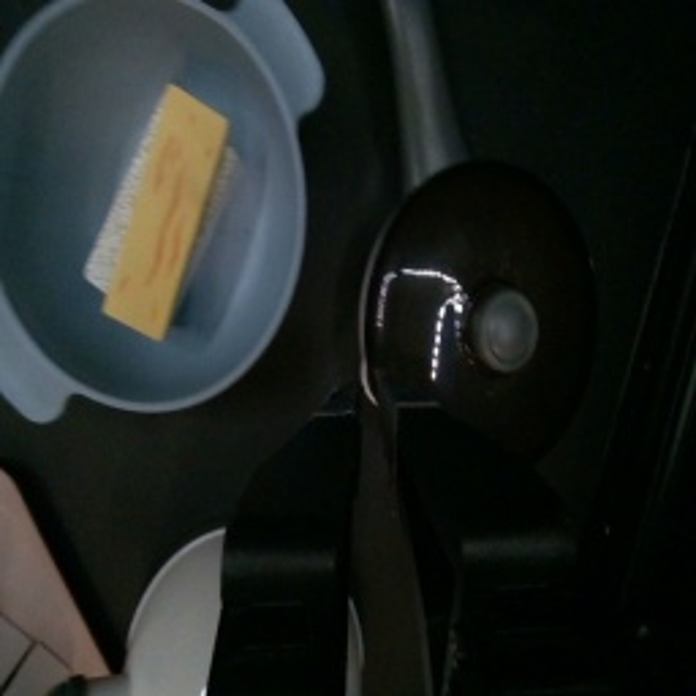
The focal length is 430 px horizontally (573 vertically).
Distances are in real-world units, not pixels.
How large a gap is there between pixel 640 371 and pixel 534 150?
0.376 feet

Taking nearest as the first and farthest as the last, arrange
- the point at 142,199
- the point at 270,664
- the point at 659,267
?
the point at 270,664, the point at 142,199, the point at 659,267

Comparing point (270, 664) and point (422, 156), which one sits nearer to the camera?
point (270, 664)

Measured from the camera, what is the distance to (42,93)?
0.556 feet

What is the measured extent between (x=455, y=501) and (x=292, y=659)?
0.111 feet

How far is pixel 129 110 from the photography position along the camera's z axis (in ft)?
0.624

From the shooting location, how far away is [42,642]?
8.66 inches

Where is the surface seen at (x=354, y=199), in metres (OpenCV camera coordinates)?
(0.002, -0.056, 0.217)

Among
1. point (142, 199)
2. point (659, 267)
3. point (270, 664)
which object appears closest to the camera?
point (270, 664)

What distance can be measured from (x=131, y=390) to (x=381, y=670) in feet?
0.601

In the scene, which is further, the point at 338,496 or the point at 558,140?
the point at 558,140

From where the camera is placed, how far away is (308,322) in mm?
220

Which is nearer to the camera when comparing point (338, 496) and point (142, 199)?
point (338, 496)

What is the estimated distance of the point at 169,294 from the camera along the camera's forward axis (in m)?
0.181

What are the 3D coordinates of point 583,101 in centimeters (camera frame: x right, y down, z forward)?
(12.7, -9.9, 23.0)

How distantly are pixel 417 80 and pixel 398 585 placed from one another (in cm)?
20.2

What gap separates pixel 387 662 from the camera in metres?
0.248

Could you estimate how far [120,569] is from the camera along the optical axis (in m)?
0.222

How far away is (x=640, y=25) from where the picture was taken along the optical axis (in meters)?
0.229

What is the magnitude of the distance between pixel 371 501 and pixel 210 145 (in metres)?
0.156

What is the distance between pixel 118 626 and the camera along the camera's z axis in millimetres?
225

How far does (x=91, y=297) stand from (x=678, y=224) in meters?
0.308

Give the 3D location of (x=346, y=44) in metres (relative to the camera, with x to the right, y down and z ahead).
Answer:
(-0.002, -0.111, 0.209)
